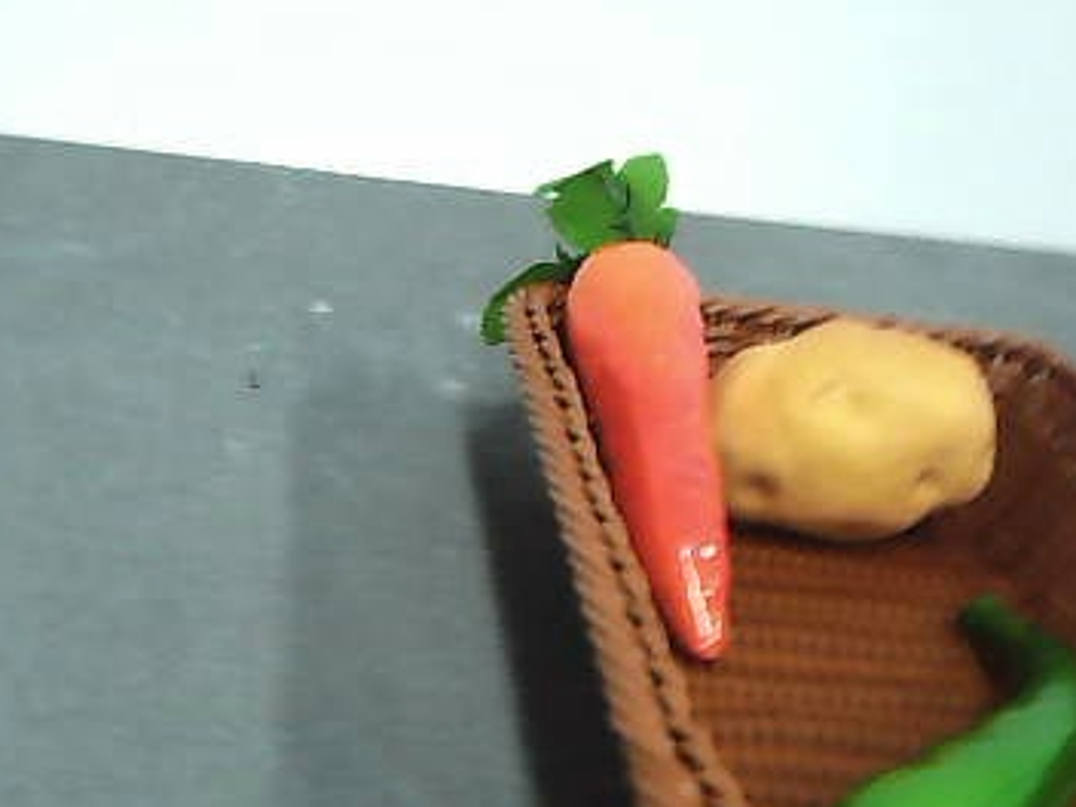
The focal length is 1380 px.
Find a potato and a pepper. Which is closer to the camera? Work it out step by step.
Potato: at (854, 429), depth ~ 40.3 cm
Pepper: at (985, 771), depth ~ 29.6 cm
Comparison: 29.6 < 40.3
Closer: pepper
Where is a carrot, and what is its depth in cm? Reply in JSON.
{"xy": [655, 435], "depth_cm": 38.9}
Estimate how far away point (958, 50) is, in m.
0.729
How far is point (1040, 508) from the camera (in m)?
0.434
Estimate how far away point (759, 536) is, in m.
0.437
